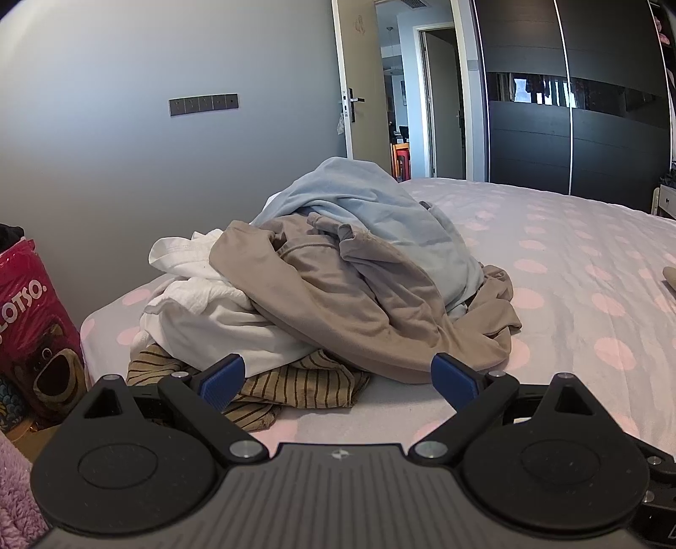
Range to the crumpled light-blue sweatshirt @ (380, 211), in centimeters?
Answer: Around 44.1cm.
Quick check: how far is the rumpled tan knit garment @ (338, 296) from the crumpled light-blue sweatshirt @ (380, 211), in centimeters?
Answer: Around 15.6cm.
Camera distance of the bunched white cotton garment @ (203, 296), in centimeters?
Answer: Around 28.8cm.
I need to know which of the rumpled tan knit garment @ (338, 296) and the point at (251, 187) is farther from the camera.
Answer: The point at (251, 187).
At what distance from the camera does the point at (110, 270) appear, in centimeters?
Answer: Around 124.8cm.
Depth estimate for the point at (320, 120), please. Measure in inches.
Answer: Around 77.5in.
